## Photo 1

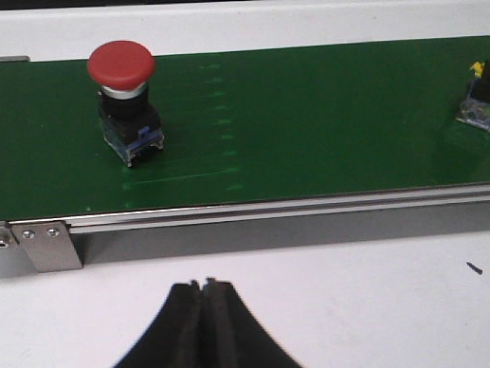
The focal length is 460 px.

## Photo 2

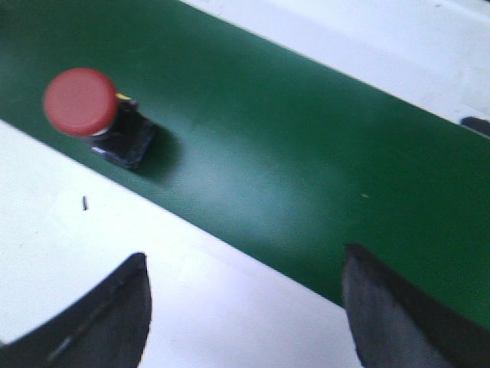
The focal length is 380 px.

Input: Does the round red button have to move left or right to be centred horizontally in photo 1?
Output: right
